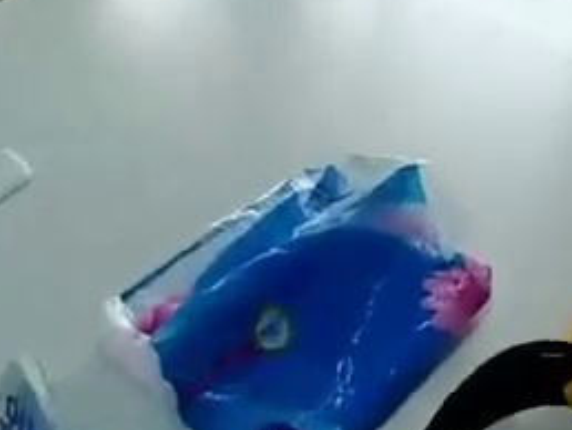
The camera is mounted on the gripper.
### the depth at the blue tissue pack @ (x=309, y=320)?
Around 16.5 centimetres.

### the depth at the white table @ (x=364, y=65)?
Around 34.7 centimetres.

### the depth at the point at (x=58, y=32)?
Around 44.7 centimetres.

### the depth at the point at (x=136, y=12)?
Around 46.4 centimetres.

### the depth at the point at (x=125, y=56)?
Around 37.3 centimetres.

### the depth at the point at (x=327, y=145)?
Around 26.6 centimetres.

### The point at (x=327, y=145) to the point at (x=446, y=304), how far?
Around 13.0 centimetres.

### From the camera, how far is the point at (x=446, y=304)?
Around 16.7 centimetres.

